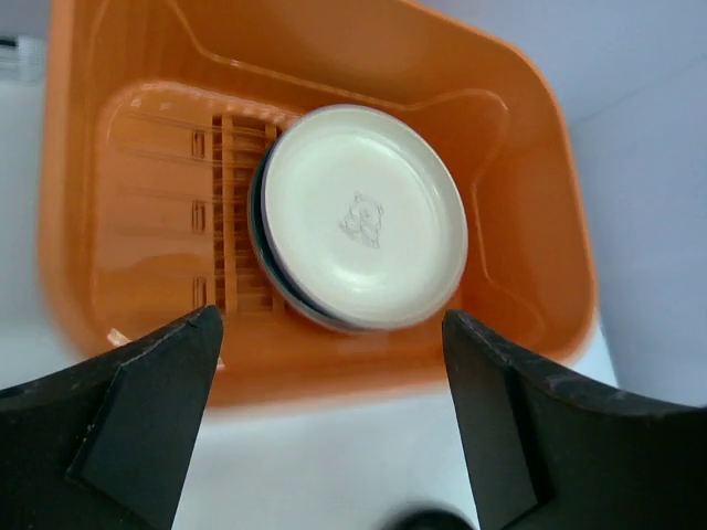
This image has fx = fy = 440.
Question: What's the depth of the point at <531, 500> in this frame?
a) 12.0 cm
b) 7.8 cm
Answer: b

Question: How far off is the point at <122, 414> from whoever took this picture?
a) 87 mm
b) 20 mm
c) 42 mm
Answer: a

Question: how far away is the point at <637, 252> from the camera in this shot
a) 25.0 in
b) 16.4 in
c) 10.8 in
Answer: a

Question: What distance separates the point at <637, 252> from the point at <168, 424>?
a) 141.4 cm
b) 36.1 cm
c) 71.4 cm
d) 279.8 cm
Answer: c

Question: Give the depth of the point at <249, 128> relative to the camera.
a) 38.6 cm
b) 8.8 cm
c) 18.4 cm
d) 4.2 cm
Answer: a

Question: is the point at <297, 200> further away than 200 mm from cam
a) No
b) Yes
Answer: b

